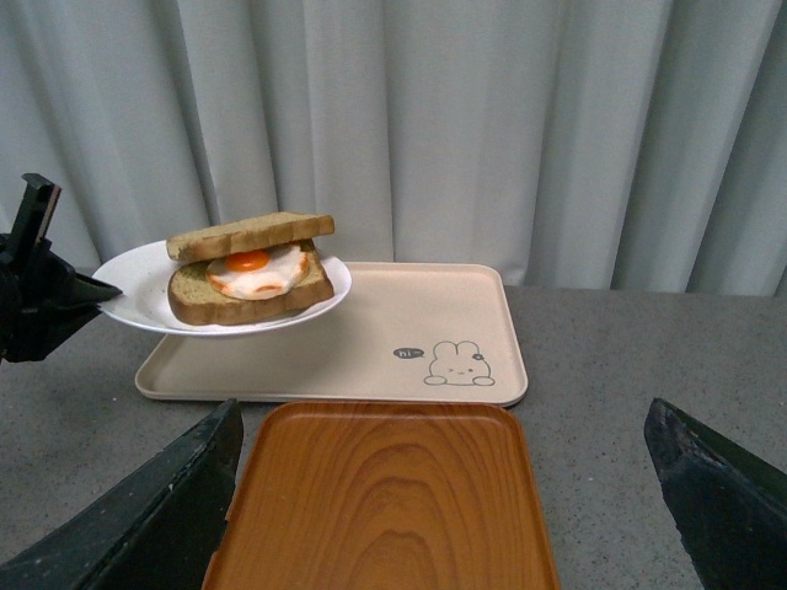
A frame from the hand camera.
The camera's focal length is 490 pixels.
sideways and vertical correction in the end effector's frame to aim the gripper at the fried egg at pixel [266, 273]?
Shift 11.7cm to the left and 11.7cm down.
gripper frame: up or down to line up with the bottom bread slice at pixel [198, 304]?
Move down.
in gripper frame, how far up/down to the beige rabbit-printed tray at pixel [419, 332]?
You'd move 23.5cm down.
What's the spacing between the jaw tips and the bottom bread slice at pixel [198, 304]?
I estimate 32.7cm.
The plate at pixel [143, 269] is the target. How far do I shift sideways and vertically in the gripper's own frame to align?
Move the gripper 24.7cm to the left and 13.6cm down.
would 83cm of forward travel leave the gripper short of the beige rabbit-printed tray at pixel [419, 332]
No.
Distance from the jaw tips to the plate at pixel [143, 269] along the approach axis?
Estimated 33.8cm.
